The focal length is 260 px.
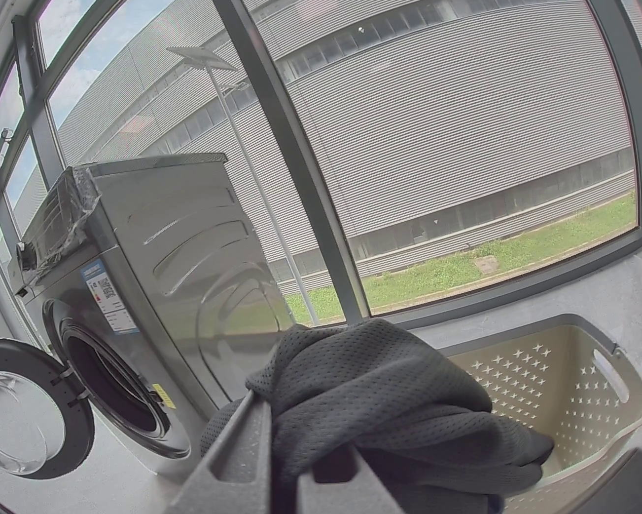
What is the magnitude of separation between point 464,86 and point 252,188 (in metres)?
0.880

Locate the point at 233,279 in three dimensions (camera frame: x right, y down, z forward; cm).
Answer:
(-17.1, 4.6, 48.5)

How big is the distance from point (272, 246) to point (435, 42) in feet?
3.276

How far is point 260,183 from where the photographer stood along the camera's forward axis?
0.959m

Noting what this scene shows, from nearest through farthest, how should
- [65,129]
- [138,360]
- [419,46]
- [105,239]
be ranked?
[105,239]
[138,360]
[419,46]
[65,129]

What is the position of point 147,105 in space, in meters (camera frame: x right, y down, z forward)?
(-0.777, -0.708, 0.893)

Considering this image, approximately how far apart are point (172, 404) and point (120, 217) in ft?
0.967

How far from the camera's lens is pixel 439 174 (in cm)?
87.8

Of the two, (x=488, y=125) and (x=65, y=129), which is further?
(x=65, y=129)

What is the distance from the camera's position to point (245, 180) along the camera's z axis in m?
0.969

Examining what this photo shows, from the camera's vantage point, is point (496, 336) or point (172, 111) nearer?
point (496, 336)

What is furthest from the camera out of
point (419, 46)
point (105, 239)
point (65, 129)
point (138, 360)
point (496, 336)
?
point (65, 129)

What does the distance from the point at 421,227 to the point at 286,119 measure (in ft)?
2.042

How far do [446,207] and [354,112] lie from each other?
47.9cm

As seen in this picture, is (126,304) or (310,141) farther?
(310,141)

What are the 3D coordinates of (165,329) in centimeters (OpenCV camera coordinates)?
(-21.0, 10.2, 30.6)

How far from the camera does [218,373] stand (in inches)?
14.78

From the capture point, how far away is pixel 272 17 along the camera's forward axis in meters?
0.721

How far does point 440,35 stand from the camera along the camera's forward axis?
690mm

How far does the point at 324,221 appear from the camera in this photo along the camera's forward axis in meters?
0.846

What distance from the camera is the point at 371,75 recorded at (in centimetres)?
78.0

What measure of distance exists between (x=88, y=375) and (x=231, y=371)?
17.56 inches

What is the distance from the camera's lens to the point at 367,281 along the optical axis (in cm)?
107.7
